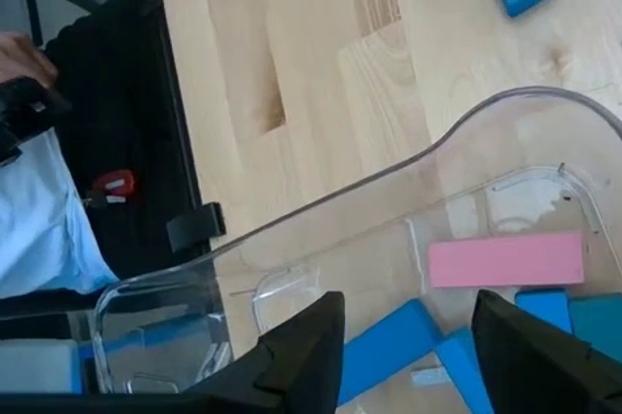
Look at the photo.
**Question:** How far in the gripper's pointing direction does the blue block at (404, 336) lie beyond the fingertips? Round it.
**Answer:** 11 centimetres

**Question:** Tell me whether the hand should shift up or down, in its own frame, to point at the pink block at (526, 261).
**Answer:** Down

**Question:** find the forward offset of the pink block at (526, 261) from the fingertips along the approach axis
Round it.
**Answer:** 9 centimetres

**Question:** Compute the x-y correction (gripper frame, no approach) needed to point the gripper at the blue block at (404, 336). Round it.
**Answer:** Right by 1 centimetre and down by 8 centimetres

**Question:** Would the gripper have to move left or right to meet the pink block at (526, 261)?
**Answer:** Right

